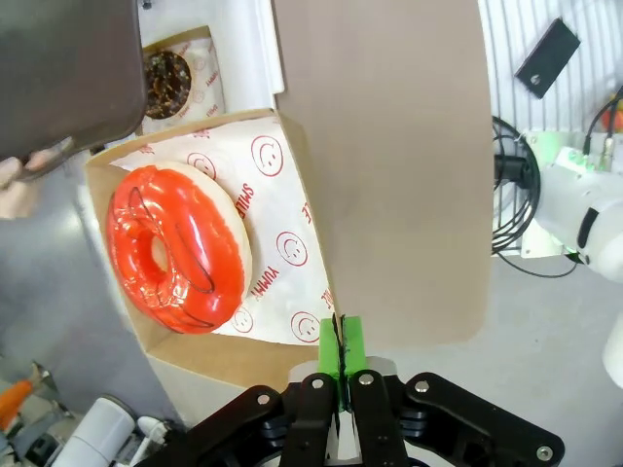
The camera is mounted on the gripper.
[INFO] viewer distance to pixel <542, 286>: 111.8cm.
[INFO] depth reading for pixel <255, 96>: 41.9cm.
[INFO] pixel <71, 332> depth (from camera): 223.8cm.
[INFO] pixel <95, 353> range from camera: 226.9cm.
[INFO] z offset pixel <573, 351> from pixel <323, 42>: 84.1cm.
[INFO] pixel <412, 24> distance from lens: 35.8cm.
